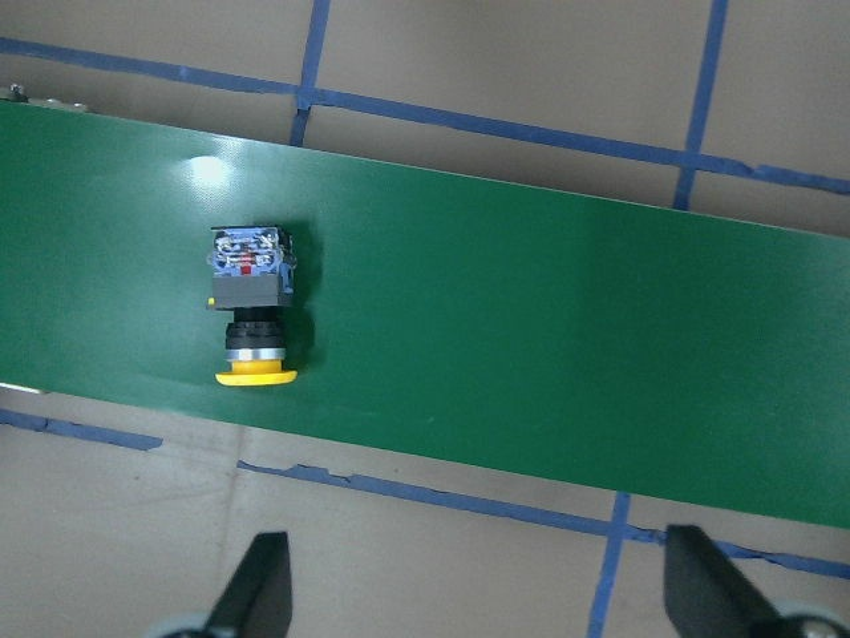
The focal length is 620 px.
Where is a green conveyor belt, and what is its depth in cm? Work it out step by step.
Pixel: (494, 324)
Opposite edges: (402, 450), (448, 174)
Size in pixels = sqrt((448 - 402)^2 + (450 - 174)^2) = 280 px
Actual size: about 14.8 cm
Depth = focal length * actual size / size in pixels = 620 * 14.8 / 280 = 32.8 cm
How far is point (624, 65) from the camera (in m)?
0.375
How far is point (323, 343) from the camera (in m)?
0.329
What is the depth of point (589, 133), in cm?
38.0
